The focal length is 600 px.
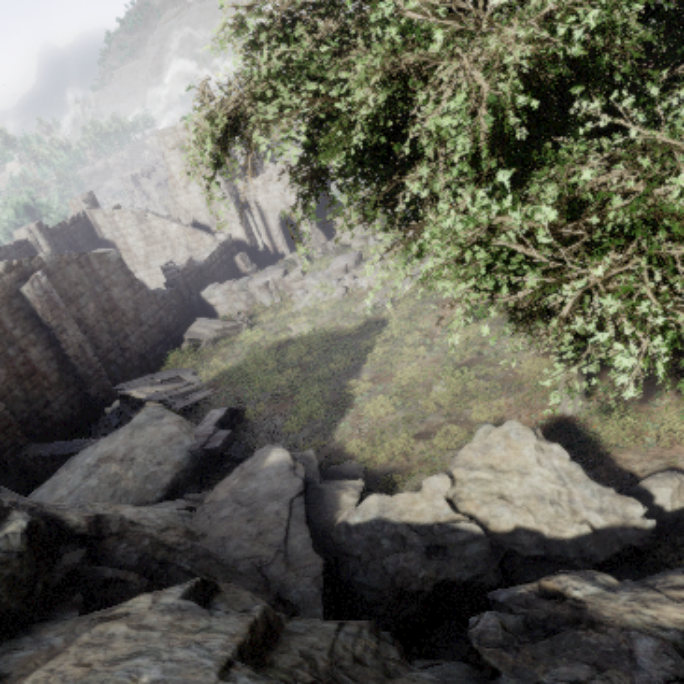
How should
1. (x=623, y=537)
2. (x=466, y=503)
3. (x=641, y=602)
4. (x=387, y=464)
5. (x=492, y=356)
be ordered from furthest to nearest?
(x=492, y=356)
(x=387, y=464)
(x=466, y=503)
(x=623, y=537)
(x=641, y=602)

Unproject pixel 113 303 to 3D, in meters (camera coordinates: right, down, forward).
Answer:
(-11.19, -1.68, 29.40)

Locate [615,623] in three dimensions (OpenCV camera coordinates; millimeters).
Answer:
(2533, 2615, 5275)

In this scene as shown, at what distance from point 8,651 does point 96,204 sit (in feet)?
130

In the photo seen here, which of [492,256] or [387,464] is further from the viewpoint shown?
[387,464]

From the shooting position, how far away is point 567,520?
9.16 meters

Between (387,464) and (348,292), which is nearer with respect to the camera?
(387,464)

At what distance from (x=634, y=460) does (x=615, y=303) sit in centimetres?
837

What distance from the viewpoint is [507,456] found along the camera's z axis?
10.2 metres

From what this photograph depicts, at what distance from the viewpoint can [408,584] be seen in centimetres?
946

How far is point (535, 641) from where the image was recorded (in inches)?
211

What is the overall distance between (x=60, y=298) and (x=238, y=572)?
21.2 m

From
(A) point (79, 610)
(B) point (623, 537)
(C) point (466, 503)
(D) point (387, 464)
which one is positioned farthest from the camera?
(D) point (387, 464)

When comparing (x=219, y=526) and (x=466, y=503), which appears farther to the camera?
(x=219, y=526)

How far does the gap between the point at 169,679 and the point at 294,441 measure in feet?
45.3

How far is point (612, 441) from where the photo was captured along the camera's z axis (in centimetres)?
1256

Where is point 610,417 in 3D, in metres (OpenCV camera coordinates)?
(5.97, 1.78, 13.48)

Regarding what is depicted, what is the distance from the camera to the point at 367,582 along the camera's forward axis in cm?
1006

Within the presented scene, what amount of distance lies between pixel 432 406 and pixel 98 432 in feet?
50.9

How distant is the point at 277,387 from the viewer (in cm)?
2237

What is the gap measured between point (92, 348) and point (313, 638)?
2547 cm

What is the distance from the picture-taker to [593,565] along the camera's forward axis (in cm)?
865

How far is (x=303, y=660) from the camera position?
4.85m
